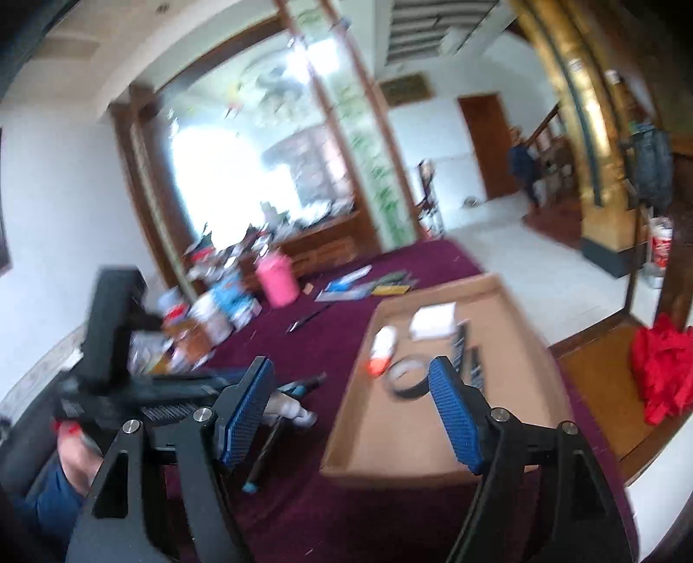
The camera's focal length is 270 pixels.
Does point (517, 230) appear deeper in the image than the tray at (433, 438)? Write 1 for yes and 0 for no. 1
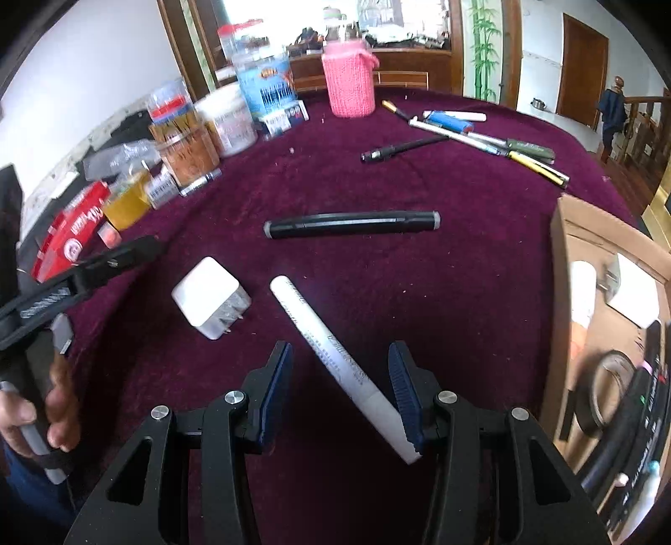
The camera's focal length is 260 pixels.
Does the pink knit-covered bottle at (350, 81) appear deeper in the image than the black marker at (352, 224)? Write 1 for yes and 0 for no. 1
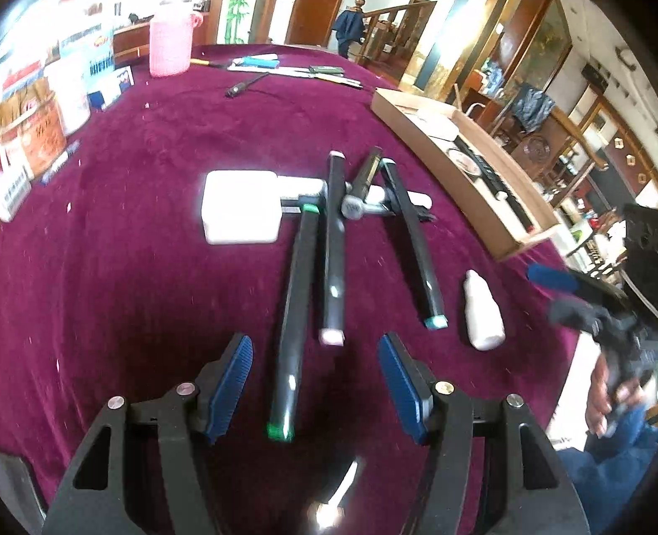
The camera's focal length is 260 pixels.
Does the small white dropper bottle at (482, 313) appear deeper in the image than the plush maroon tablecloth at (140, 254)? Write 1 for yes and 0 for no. 1
